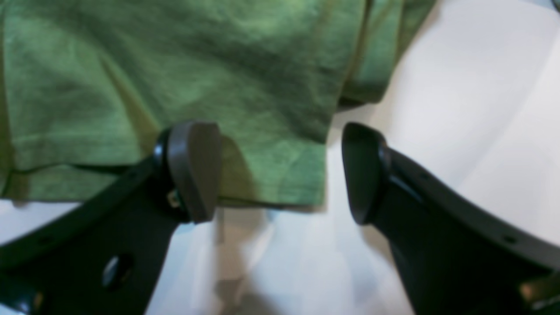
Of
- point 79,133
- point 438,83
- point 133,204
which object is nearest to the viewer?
point 133,204

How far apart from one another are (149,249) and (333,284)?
0.102 meters

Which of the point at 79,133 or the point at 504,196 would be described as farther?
the point at 504,196

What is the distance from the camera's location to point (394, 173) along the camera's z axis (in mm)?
73

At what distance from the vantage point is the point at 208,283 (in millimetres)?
122

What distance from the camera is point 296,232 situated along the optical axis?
13.0cm

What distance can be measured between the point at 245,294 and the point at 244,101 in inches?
3.95

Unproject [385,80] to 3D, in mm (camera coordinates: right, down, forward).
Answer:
(55, -40, 124)

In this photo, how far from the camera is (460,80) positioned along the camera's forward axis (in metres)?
0.147

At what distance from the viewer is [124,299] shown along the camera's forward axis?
2.45 inches

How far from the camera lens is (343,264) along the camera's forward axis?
13.4 cm

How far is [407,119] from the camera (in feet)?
0.461

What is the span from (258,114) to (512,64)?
0.557 feet

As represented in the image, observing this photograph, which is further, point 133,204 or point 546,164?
point 546,164

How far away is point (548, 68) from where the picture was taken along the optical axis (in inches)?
6.28

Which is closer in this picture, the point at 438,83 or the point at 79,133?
the point at 79,133

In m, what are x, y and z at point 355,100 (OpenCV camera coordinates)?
(0.042, -0.032, 0.135)

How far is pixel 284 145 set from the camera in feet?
0.402

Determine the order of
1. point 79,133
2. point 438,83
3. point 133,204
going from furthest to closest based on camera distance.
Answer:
point 438,83 → point 79,133 → point 133,204

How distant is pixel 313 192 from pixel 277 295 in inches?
2.29

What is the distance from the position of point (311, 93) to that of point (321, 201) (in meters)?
0.057

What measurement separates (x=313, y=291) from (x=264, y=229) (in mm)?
44

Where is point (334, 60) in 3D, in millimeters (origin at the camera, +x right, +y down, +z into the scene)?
(27, -47, 117)
